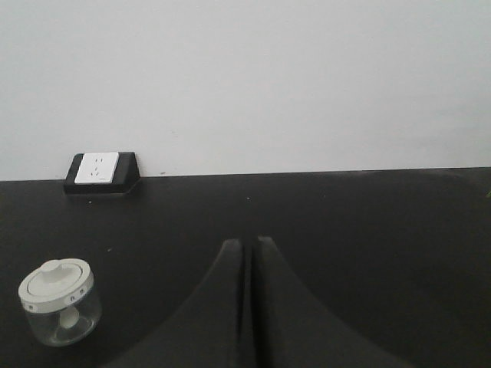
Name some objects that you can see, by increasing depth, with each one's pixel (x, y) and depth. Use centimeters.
- clear jar with white lid: [60, 300], 42.8 cm
- black and white power outlet: [113, 172], 86.6 cm

